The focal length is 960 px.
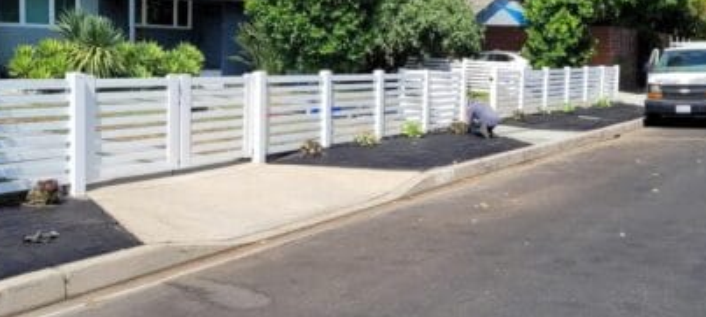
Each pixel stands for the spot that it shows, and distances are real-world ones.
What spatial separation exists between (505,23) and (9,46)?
21.5 meters

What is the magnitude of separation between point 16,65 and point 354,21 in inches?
336

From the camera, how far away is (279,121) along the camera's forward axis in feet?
42.6

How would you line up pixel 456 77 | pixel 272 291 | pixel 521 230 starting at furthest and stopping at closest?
pixel 456 77 > pixel 521 230 > pixel 272 291

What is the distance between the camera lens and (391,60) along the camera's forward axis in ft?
92.9

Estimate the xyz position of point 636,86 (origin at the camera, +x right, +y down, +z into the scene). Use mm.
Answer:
(11305, -2858, 37785)

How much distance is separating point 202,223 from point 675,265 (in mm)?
4214

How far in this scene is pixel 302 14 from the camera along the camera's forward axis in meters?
15.1

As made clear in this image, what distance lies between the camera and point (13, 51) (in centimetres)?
2385

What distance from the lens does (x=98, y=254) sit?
7.45 metres

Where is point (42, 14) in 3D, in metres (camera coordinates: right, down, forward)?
(-7.83, -3.64, 24.61)

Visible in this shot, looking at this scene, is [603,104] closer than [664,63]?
No

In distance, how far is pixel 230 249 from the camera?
8406 mm

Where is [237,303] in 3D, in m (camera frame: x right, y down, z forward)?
(-0.78, 0.98, 6.56)

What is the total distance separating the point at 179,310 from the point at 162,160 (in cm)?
483

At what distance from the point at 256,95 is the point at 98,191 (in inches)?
120

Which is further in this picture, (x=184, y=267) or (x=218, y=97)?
(x=218, y=97)

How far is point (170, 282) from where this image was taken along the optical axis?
720 cm

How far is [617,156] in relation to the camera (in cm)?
1588

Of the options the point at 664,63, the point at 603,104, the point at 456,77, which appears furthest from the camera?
the point at 603,104

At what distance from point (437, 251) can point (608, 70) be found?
21.5 m

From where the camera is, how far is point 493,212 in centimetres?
1020

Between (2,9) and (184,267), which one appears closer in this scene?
(184,267)
